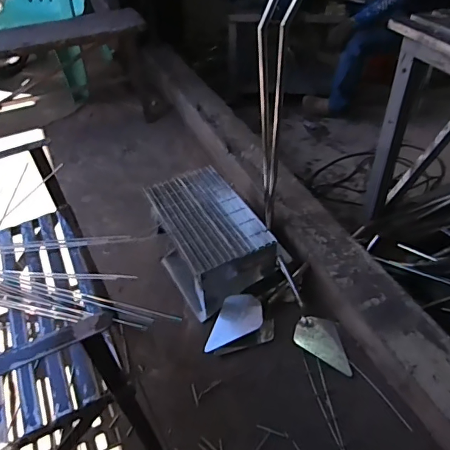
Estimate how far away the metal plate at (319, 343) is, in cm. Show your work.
Opposite edges: (293, 334), (352, 372)
Real size ~ 17.6 cm
Apparent size = sqrt((352 - 293)**2 + (372 - 334)**2) = 70 px
Focal length ~ 430 px
Depth = focal length * real size / apparent size = 430 * 17.6 / 70 = 108.1 cm
